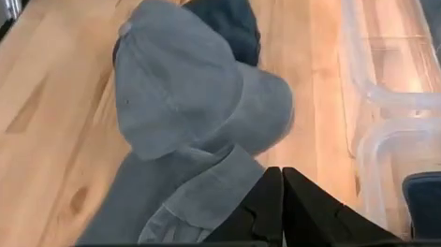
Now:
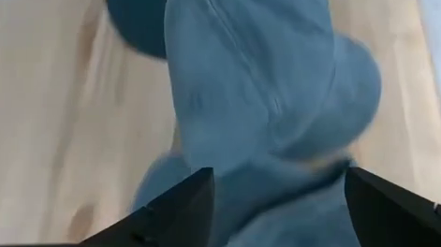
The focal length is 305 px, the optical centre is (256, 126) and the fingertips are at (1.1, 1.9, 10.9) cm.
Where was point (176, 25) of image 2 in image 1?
[119, 66]
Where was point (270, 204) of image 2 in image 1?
[188, 178]
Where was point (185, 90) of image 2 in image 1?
[122, 97]
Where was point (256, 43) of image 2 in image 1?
[160, 70]
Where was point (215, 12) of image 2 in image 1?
[139, 57]
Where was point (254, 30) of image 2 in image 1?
[157, 63]
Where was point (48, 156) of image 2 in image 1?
[66, 157]
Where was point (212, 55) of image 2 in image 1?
[136, 80]
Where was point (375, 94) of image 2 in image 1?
[285, 109]
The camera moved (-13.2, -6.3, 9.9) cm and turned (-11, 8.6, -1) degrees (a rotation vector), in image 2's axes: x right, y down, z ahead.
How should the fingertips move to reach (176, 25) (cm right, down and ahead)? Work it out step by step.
In image 1: (119, 66)
Lens distortion: small
Without the rotation = (119, 66) rotated by (11, -8.6, 1) degrees = (50, -10)
Parallax in x = 50 - 176 = -126 px
Pixels from centre = 50 - 256 = -206 px
Depth = (focal length · move right - pixels from centre · move ahead) / parallax = (305 · (-13.2) - (-206) · 9.9) / (-126) = (-4026 - (-2039.4)) / (-126) = -1986.6 / (-126) = 15.8 cm
Right of the camera = (x - centre x) · depth / focal length = (176 - 256) · 15.8 / 305 = -4.1 cm
Down from the camera = (y - centre y) · depth / focal length = (25 - 126) · 15.8 / 305 = -5.2 cm
Offset = (right, down, depth) - fingertips = (-4.1, -5.2, 15.8) - (1.1, 1.9, 10.9) = (-5.2, -7.1, 4.9) cm
Would closing now pinch that exact spot? no
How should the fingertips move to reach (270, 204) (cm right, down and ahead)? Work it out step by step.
In image 1: (188, 178)
Lens distortion: small
Without the rotation = (188, 178) rotated by (11, -8.6, 1) degrees = (139, 118)
Parallax in x = 139 - 270 = -131 px
Pixels from centre = 139 - 256 = -117 px
Depth = (focal length · move right - pixels from centre · move ahead) / parallax = (305 · (-13.2) - (-117) · 9.9) / (-131) = (-4026 - (-1158.3)) / (-131) = -2867.7 / (-131) = 21.9 cm
Right of the camera = (x - centre x) · depth / focal length = (270 - 256) · 21.9 / 305 = 1.0 cm
Down from the camera = (y - centre y) · depth / focal length = (204 - 126) · 21.9 / 305 = 5.6 cm
Offset = (right, down, depth) - fingertips = (1.0, 5.6, 21.9) - (1.1, 1.9, 10.9) = (-0.1, 3.7, 11.0) cm
Would closing now pinch that exact spot? no
